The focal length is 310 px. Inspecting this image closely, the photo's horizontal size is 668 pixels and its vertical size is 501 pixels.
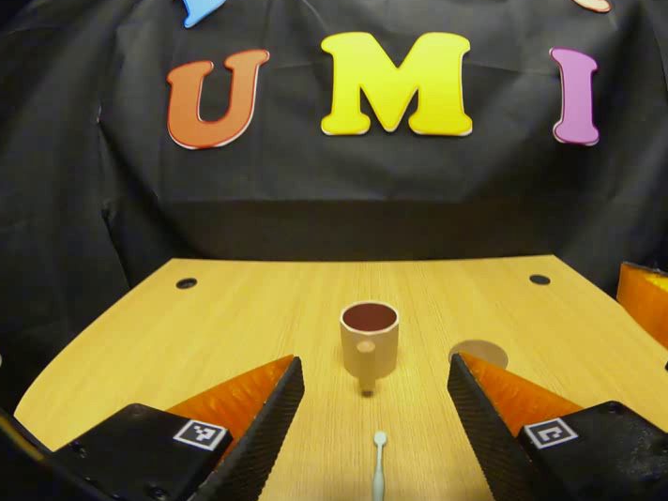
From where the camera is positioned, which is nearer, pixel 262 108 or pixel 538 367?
pixel 538 367

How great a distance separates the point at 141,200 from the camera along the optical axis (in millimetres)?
690

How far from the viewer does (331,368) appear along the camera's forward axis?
1.284ft

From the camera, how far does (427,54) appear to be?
0.512 m

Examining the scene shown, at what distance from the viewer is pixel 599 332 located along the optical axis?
1.140 ft

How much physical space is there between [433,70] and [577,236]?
613mm

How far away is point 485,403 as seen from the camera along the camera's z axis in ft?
0.299

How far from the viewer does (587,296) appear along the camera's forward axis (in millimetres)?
456

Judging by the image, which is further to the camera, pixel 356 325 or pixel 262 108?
pixel 262 108

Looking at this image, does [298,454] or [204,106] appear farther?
[204,106]

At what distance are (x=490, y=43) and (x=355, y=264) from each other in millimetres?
705

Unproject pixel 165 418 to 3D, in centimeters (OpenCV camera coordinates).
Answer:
(-6.2, 6.5, 7.6)

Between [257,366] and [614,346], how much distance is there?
1.871 ft

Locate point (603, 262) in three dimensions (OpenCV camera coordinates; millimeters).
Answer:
(763, 46, 601)

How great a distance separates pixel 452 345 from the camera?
40.9 cm

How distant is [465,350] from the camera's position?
15.46 inches

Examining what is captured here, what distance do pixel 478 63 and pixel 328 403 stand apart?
2.624ft
